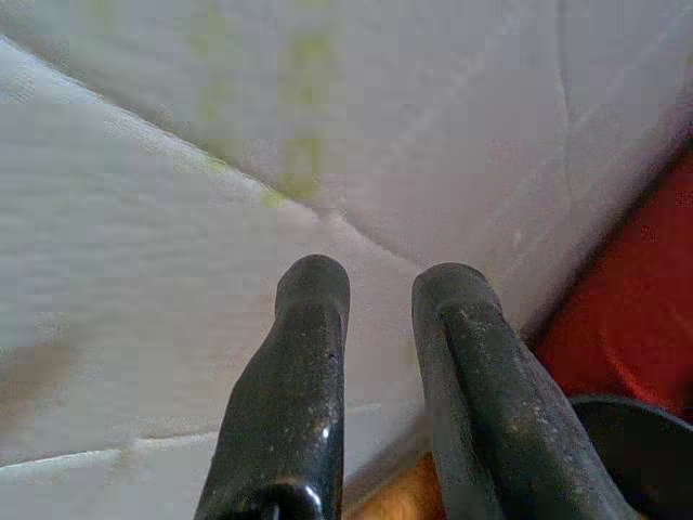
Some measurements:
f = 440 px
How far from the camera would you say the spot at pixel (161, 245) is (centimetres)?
The camera is 11.2cm from the spot at pixel (161, 245).

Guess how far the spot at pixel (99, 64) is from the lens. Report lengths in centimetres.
Roughly 7.8cm.

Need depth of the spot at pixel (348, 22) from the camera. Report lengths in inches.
Around 4.0in.

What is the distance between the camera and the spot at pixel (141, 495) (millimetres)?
Looks like 195mm.

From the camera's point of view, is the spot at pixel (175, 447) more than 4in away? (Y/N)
Y

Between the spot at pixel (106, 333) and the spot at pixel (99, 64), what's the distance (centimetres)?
It comes to 7.3cm.

